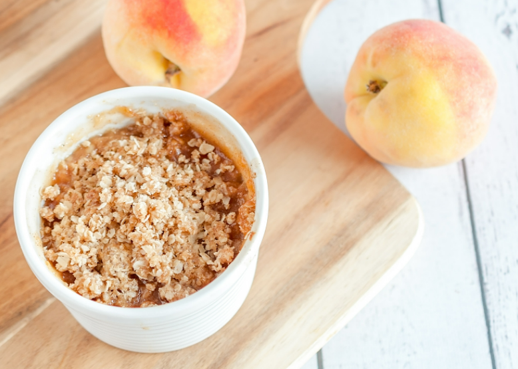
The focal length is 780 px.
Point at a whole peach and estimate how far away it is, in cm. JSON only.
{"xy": [419, 94], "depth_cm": 34.0}
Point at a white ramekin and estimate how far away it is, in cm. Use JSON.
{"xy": [138, 320], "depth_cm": 28.1}
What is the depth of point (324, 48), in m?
0.426
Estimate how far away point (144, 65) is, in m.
0.352
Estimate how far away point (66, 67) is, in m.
0.376
